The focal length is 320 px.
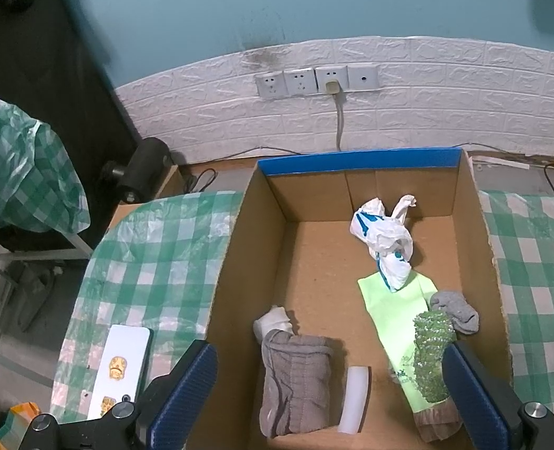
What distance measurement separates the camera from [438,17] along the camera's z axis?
0.584 metres

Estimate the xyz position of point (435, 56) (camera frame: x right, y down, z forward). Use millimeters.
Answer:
(381, -445, 671)

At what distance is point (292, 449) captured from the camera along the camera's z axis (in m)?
0.256

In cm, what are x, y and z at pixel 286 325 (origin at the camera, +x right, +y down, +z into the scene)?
(0.9, 10.4, 32.3)

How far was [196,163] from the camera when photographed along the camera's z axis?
1.163m

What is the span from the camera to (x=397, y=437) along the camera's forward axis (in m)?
0.235

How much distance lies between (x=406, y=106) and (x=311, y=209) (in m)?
0.607

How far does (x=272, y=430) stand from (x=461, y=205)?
288 millimetres

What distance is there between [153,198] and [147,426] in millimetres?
1006

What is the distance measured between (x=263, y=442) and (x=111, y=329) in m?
0.271

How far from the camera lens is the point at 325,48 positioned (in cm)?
73.8

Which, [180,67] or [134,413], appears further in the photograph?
[180,67]

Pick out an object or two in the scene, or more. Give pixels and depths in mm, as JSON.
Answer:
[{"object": "white phone", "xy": [120, 368], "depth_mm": 359}, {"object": "light green sheet", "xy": [393, 305], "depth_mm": 302}, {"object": "knotted white plastic bag", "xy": [386, 237], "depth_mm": 301}, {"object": "cardboard box", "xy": [246, 269], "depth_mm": 321}, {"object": "folded grey-brown cloth", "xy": [296, 384], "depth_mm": 247}, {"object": "grey sock", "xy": [457, 311], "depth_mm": 245}]

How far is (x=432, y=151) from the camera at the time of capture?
0.288 m

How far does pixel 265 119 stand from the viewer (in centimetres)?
96.1

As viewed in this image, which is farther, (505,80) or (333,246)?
(505,80)

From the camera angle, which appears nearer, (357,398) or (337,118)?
(357,398)

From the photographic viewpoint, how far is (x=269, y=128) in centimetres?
98.6
